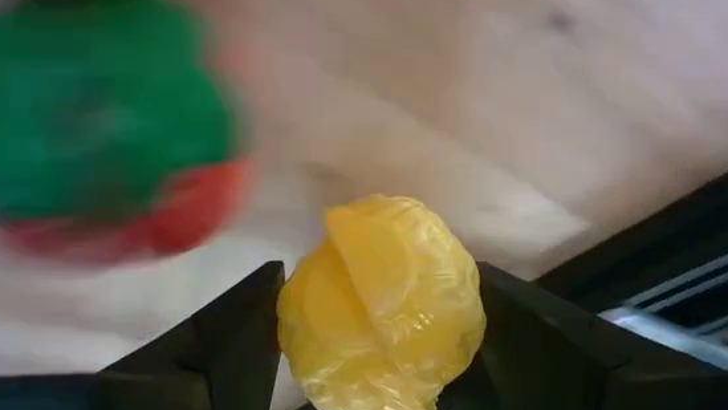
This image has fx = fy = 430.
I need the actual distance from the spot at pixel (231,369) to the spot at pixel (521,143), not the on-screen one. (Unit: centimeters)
8.6 centimetres.

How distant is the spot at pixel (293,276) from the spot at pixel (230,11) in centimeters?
5.1 centimetres.

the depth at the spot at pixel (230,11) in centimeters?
7.7 centimetres.

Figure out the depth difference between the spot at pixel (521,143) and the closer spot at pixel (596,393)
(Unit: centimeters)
4.5 centimetres.

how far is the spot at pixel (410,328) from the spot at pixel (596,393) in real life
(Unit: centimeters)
3.0 centimetres.

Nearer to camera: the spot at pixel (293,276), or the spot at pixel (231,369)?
The spot at pixel (231,369).

